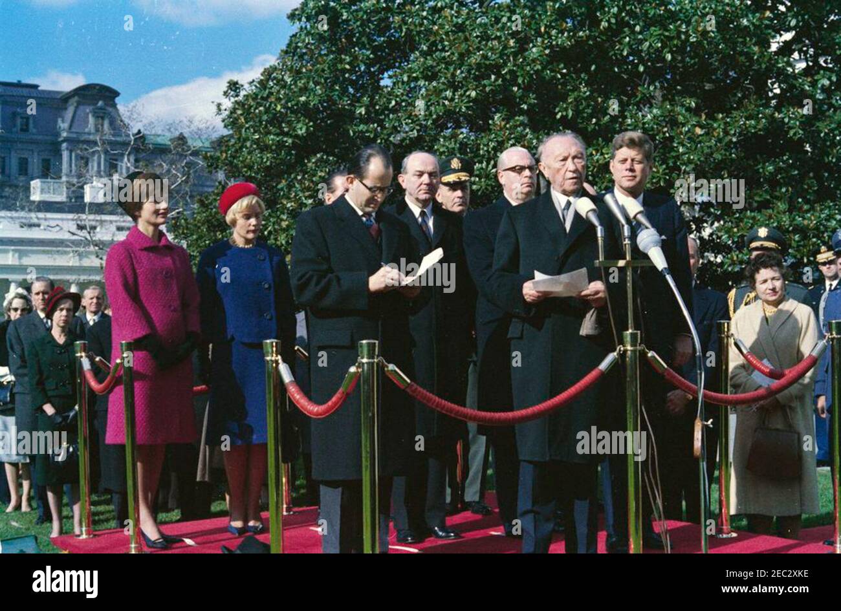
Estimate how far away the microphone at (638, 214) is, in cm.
550.8
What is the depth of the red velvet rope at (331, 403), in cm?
574.2
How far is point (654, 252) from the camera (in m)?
5.30
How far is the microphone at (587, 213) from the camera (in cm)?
557.8
